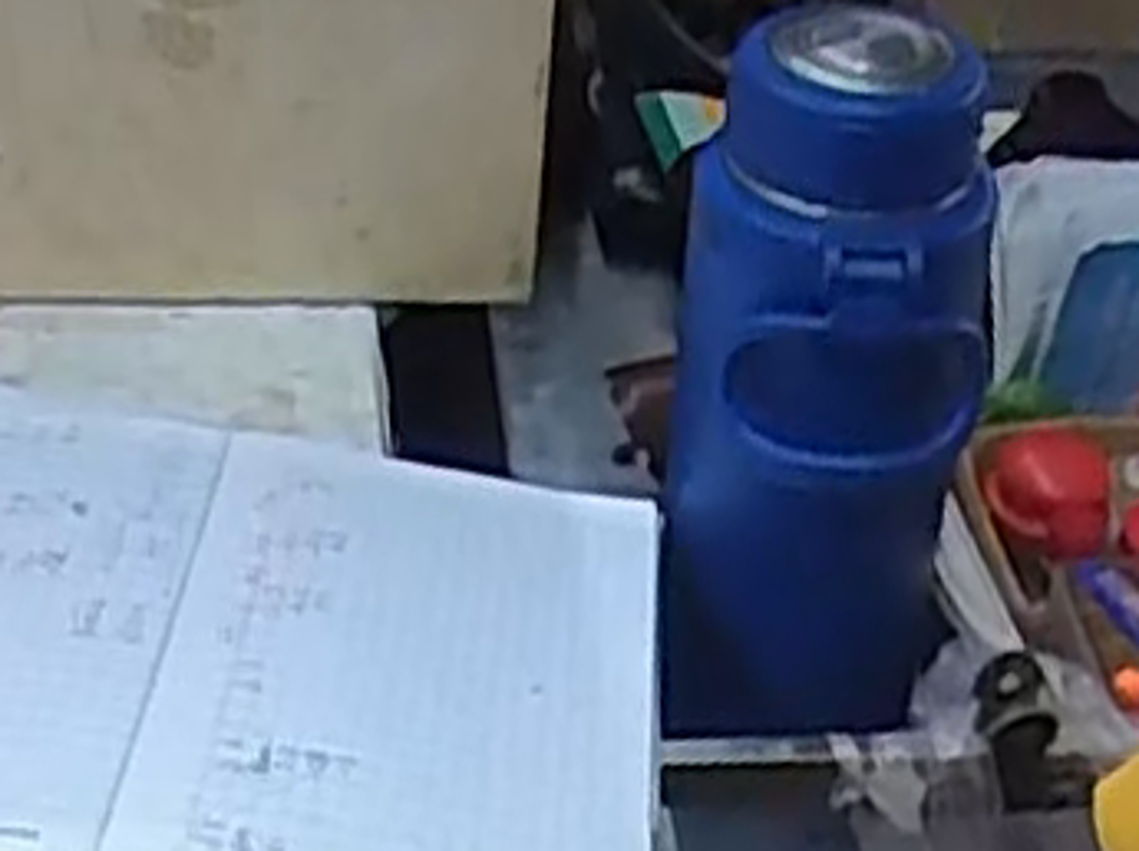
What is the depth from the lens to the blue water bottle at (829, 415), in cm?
69.8
